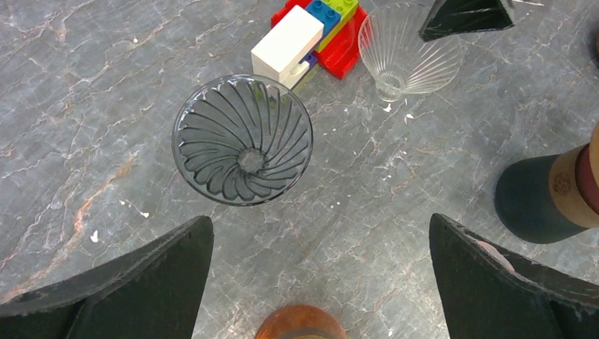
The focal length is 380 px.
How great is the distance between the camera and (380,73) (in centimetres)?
41.2

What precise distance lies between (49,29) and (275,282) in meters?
0.351

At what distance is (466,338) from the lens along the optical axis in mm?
106

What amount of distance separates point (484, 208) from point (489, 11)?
19.5 cm

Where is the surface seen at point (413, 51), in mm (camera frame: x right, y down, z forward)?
(129, -134, 421)

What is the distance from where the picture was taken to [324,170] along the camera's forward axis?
0.384 meters

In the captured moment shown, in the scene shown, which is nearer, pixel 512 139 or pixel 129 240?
pixel 129 240

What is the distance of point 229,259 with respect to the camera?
357mm

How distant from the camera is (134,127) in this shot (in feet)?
1.266

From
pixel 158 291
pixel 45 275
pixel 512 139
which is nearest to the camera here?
pixel 158 291

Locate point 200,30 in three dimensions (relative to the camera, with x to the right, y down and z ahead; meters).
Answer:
(-0.107, -0.150, 0.417)

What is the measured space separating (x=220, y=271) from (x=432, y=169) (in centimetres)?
23.7

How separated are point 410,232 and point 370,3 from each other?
267mm

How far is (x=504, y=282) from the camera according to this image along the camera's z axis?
0.083 m

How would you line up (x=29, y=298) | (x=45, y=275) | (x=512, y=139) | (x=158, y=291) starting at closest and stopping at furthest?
(x=29, y=298), (x=158, y=291), (x=45, y=275), (x=512, y=139)

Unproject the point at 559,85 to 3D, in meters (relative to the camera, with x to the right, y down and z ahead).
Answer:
(0.307, -0.099, 0.424)

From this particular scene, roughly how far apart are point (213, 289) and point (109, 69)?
0.811ft

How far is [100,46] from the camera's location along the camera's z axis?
407 millimetres

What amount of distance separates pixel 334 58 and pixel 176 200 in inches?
8.47

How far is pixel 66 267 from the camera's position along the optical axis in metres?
0.350

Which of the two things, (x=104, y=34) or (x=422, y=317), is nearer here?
(x=422, y=317)

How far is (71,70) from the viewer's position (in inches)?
15.69
